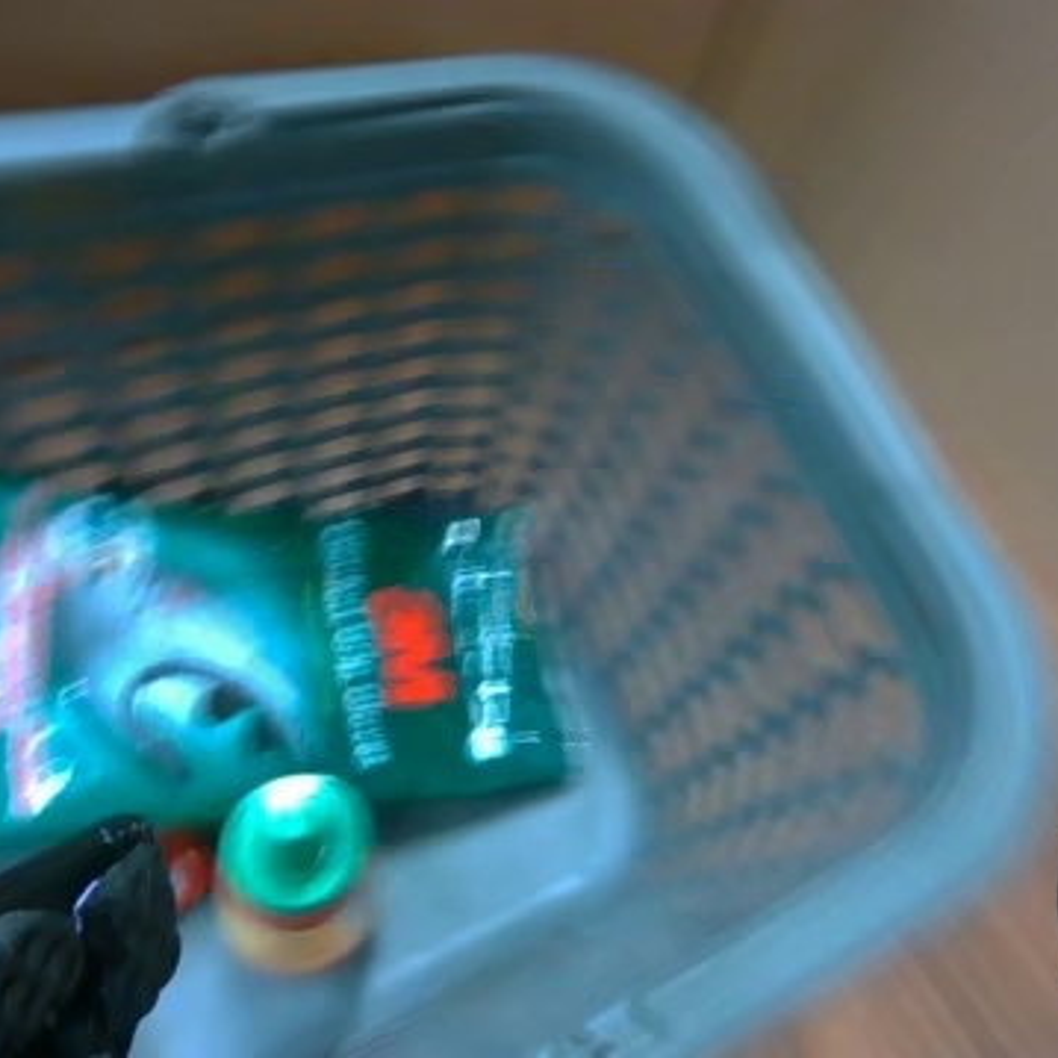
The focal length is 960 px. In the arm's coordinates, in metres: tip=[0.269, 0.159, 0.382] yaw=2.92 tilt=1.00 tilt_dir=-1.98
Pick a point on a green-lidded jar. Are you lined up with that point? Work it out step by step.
Green-lidded jar: pixel (299, 832)
Where the gripper would land, going straight down: (384, 1022)
Error right in the image ≈ -0.043 m
Error up in the image ≈ 0.053 m
Image right, in the arm's axes = (cos(yaw), sin(yaw)) = (cos(2.92), sin(2.92)) = (-0.976, 0.220)
Image up, in the arm's axes = (-sin(yaw), cos(yaw)) = (-0.220, -0.976)
Move = error right * image right + error up * image up = -0.043 * (-0.976, 0.220) + 0.053 * (-0.220, -0.976) = (0.030, -0.061) m
Goal = tip + move = (0.269, 0.159) + (0.030, -0.061) = (0.299, 0.098) m
Distance to move = sqrt(0.030^2 + (-0.061)^2) = 0.068 m
Lined up (within 0.02 m)? 0.068 >= 0.02, so no
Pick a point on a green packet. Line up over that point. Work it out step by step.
Green packet: pixel (78, 658)
Where the gripper would land, going straight down: (384, 1022)
Error right in the image ≈ -0.129 m
Error up in the image ≈ 0.108 m
Image right, in the arm's axes = (cos(yaw), sin(yaw)) = (cos(2.92), sin(2.92)) = (-0.976, 0.220)
Image up, in the arm's axes = (-sin(yaw), cos(yaw)) = (-0.220, -0.976)
Move = error right * image right + error up * image up = -0.129 * (-0.976, 0.220) + 0.108 * (-0.220, -0.976) = (0.102, -0.134) m
Goal = tip + move = (0.269, 0.159) + (0.102, -0.134) = (0.371, 0.025) m
Distance to move = sqrt(0.102^2 + (-0.134)^2) = 0.168 m
Lined up already (within 0.02 m)? 0.168 >= 0.02, so no
